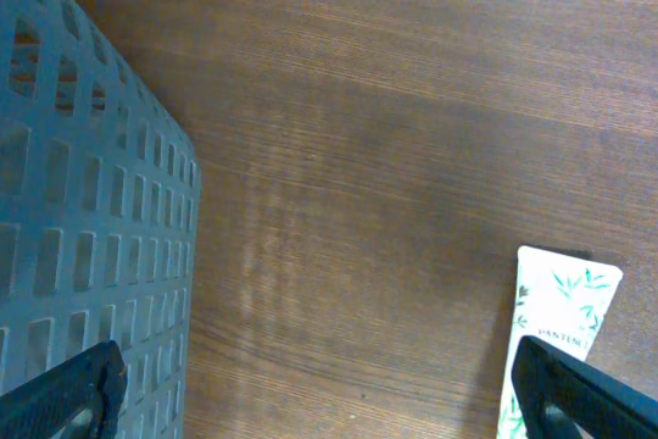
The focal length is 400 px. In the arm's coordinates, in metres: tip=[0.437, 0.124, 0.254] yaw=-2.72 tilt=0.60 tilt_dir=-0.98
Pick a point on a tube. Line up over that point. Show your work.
Tube: at (566, 285)
Spot straight below the gripper: (353, 297)
Error right in the picture ≈ 0.179 m
Error up in the picture ≈ 0.013 m
Picture right, in the arm's axes = (cos(yaw), sin(yaw)) = (cos(-2.72), sin(-2.72)) = (-0.912, -0.409)
Picture up, in the arm's axes = (-sin(yaw), cos(yaw)) = (0.409, -0.912)
Move = error right × picture right + error up × picture up = 0.179 × (-0.912, -0.409) + 0.013 × (0.409, -0.912) = (-0.158, -0.085) m
Goal = tip + move = (0.437, 0.124) + (-0.158, -0.085) = (0.279, 0.039) m
Distance to move = √((-0.158)² + (-0.085)²) = 0.179 m
Lined up already (within 0.02 m)? 0.179 ≥ 0.02, so no
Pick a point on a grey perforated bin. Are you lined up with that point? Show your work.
Grey perforated bin: at (67, 184)
Spot straight below the gripper: (353, 297)
Error right in the picture ≈ -0.114 m
Error up in the picture ≈ 0.057 m
Picture right, in the arm's axes = (cos(yaw), sin(yaw)) = (cos(-2.72), sin(-2.72)) = (-0.912, -0.409)
Picture up, in the arm's axes = (-sin(yaw), cos(yaw)) = (0.409, -0.912)
Move = error right × picture right + error up × picture up = -0.114 × (-0.912, -0.409) + 0.057 × (0.409, -0.912) = (0.127, -0.005) m
Goal = tip + move = (0.437, 0.124) + (0.127, -0.005) = (0.564, 0.119) m
Distance to move = √(0.127² + (-0.005)²) = 0.127 m
Lined up (within 0.02 m)? 0.127 ≥ 0.02, so no
